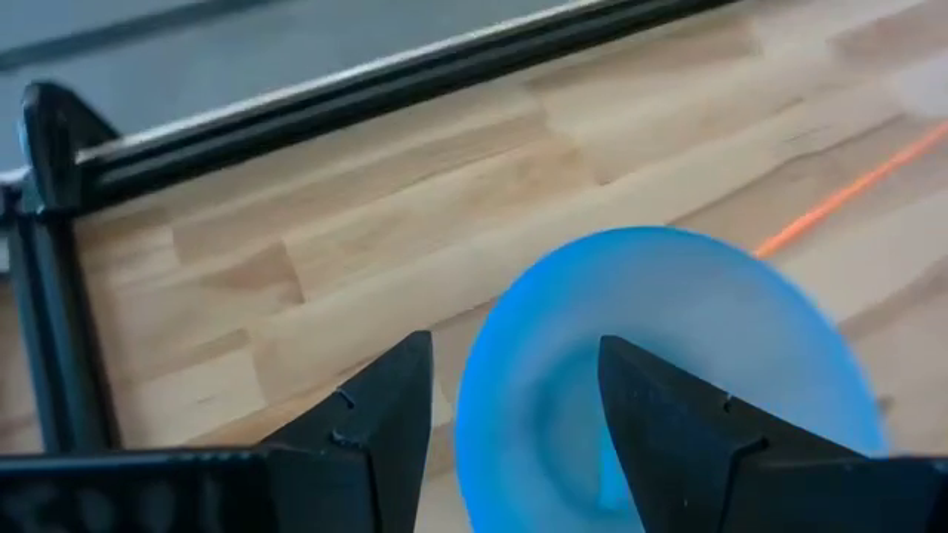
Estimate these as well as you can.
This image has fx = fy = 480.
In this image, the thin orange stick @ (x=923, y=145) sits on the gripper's right.
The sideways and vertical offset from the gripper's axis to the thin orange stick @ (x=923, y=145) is 28.4 cm to the right and 2.6 cm up.
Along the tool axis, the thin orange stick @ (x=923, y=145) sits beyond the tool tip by 22.9 cm.
